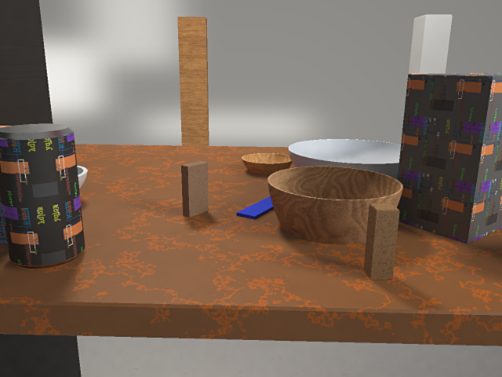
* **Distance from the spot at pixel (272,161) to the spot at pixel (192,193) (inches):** 12
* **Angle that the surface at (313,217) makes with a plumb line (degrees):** 16
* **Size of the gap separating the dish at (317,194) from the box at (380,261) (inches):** 2
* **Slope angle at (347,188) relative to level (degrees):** 73
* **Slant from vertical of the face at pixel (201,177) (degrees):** 0
